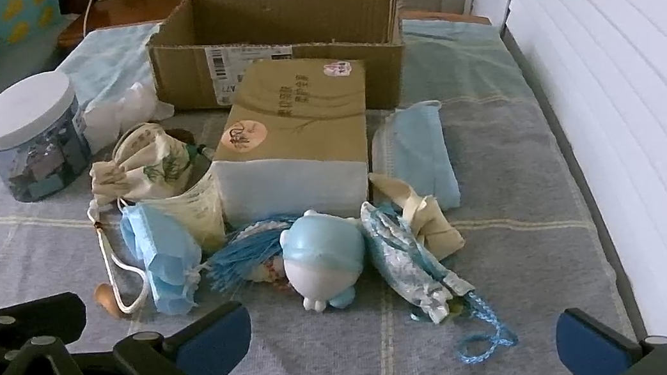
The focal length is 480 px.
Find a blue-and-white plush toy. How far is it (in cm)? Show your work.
Position in the image: (323, 260)
Opposite edges: (316, 212), (333, 306)
Size in the image = sqrt((333 - 316)^2 + (306 - 212)^2) = 96 px
True size: about 5.4 cm
Distance = focal length * true size / size in the image = 480 * 5.4 / 96 = 27.0 cm
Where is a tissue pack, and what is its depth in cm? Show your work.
Position in the image: (294, 138)
Opposite edges: (218, 144), (366, 137)
Size in the image = sqrt((366 - 218)^2 + (144 - 137)^2) = 148 px
True size: about 9.4 cm
Distance = focal length * true size / size in the image = 480 * 9.4 / 148 = 30.5 cm
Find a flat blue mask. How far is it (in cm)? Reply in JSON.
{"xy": [419, 151], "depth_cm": 33.4}
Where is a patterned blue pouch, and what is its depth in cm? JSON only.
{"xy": [409, 266], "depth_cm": 24.7}
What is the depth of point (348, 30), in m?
0.49
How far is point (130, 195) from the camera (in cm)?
30.2
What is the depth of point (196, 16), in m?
0.46
